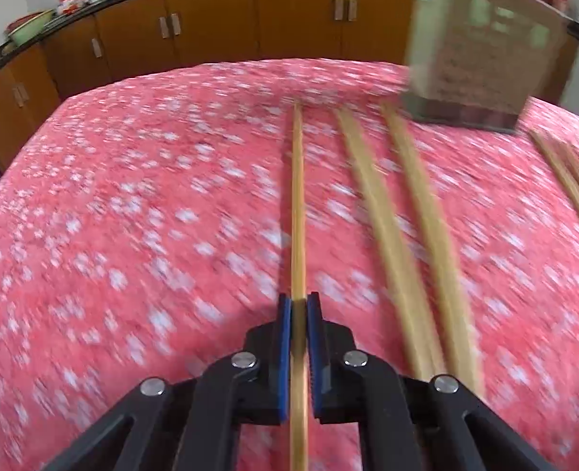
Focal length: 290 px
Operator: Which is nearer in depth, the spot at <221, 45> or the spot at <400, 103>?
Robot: the spot at <400, 103>
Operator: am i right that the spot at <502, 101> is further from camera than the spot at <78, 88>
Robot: nope
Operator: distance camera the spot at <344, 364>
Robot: 7.0cm
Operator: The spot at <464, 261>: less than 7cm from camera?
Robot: nope
